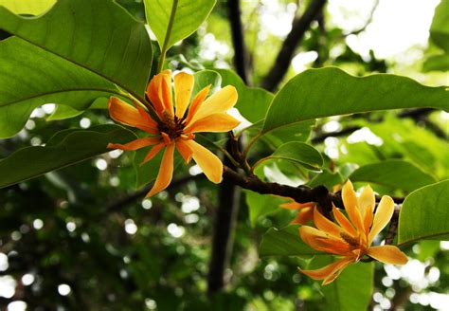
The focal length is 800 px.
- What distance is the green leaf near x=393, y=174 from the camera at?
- 0.584 m.
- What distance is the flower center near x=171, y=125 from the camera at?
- 0.457 m.
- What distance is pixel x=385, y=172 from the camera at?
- 0.584 m.
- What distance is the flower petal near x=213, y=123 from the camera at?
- 0.452 m.
